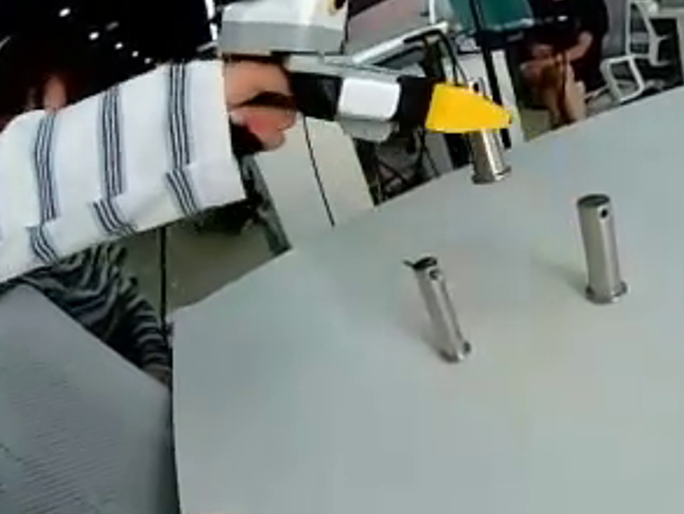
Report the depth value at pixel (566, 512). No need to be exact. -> 16 cm.
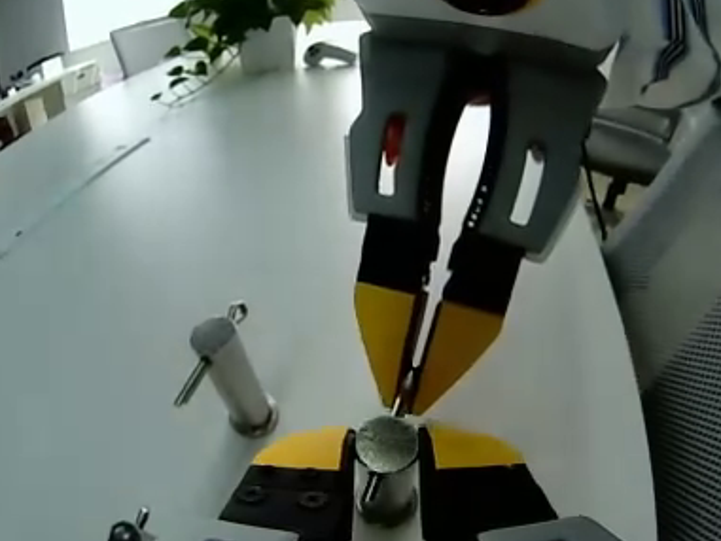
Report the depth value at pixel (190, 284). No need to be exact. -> 27 cm.
